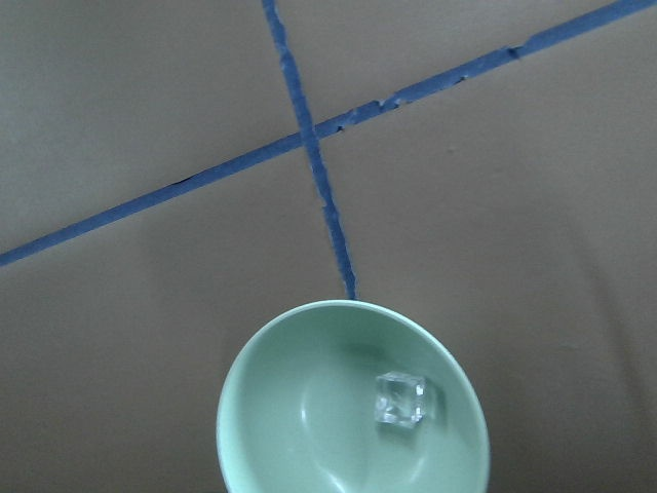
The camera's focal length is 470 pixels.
3D distance between the surface at <608, 49> and the surface at <166, 226>	292 mm.
sensor-to-surface at <166, 226> distance	334 mm.
dist the surface at <145, 240> to the surface at <150, 175>	47 mm.
the surface at <475, 242> z distance from camera	272 mm.
